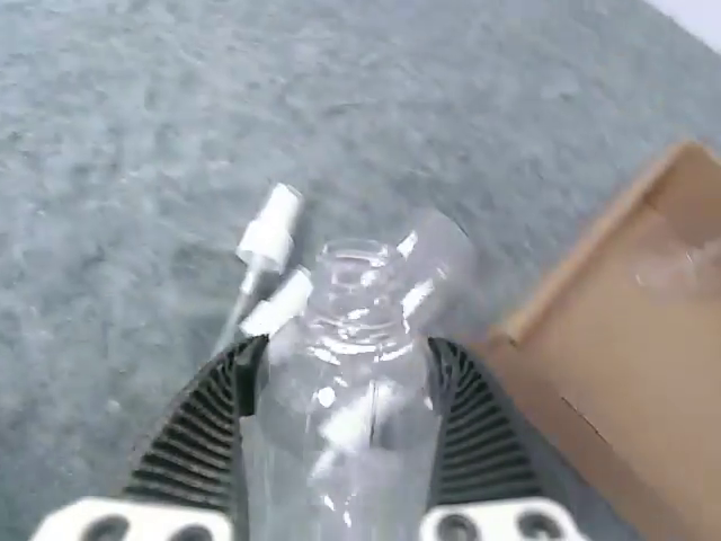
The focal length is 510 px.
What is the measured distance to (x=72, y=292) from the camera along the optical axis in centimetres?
25.3

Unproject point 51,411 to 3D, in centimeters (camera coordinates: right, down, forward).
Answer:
(-14.1, 6.2, 22.5)

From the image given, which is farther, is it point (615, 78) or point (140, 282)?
point (615, 78)

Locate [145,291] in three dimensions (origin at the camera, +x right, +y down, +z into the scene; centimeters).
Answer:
(-11.4, 1.0, 26.0)

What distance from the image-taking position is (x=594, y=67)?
0.439 m

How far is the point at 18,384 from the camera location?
0.747 ft

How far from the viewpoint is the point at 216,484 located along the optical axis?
85 mm

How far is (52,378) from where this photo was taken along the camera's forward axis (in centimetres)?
23.2

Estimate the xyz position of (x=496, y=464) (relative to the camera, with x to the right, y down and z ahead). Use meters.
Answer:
(0.022, 0.034, 0.090)

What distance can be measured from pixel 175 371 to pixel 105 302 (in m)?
0.051

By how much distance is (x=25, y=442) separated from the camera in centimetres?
21.9

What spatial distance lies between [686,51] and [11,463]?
598 mm

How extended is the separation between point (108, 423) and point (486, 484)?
0.199 m

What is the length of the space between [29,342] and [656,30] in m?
0.558

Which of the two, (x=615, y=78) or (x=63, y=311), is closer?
(x=63, y=311)

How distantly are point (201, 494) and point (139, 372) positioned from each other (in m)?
0.180

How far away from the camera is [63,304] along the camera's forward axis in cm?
25.0

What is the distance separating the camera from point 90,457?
221 mm

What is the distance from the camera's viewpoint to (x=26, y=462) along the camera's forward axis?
216 mm

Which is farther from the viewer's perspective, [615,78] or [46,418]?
[615,78]

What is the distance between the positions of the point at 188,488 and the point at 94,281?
8.21 inches
